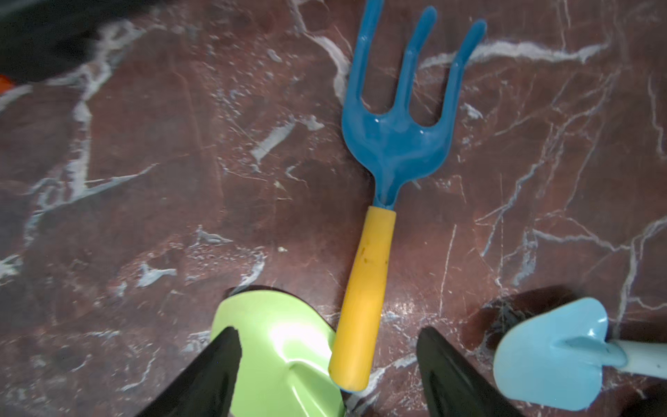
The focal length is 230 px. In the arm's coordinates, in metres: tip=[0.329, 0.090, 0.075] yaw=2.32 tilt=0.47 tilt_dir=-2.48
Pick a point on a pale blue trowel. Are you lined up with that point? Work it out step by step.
Pale blue trowel: at (554, 352)
Spot straight below the gripper: (324, 285)
Offset right in the picture ≈ 0.165 m
Offset up in the picture ≈ -0.047 m
Picture right, in the arm's axes = (cos(yaw), sin(yaw)) = (cos(2.32), sin(2.32)) = (-0.681, 0.732)
Picture up, in the arm's axes = (-sin(yaw), cos(yaw)) = (-0.732, -0.681)
Move = offset right × picture right + offset up × picture up = 0.165 × (-0.681, 0.732) + (-0.047) × (-0.732, -0.681) = (-0.078, 0.153) m
Target = tip + move = (0.329, 0.090) + (-0.078, 0.153) = (0.251, 0.243) m
Distance to move = √((-0.078)² + 0.153²) = 0.172 m
Lined up (within 0.02 m)? 0.172 ≥ 0.02, so no
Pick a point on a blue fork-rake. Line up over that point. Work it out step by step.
Blue fork-rake: at (401, 149)
Spot straight below the gripper: (324, 285)
Offset right in the picture ≈ 0.047 m
Offset up in the picture ≈ 0.083 m
Picture right, in the arm's axes = (cos(yaw), sin(yaw)) = (cos(2.32), sin(2.32)) = (-0.681, 0.732)
Picture up, in the arm's axes = (-sin(yaw), cos(yaw)) = (-0.732, -0.681)
Move = offset right × picture right + offset up × picture up = 0.047 × (-0.681, 0.732) + 0.083 × (-0.732, -0.681) = (-0.093, -0.022) m
Target = tip + move = (0.329, 0.090) + (-0.093, -0.022) = (0.236, 0.068) m
Distance to move = √((-0.093)² + (-0.022)²) = 0.096 m
Lined up already (within 0.02 m)? 0.096 ≥ 0.02, so no
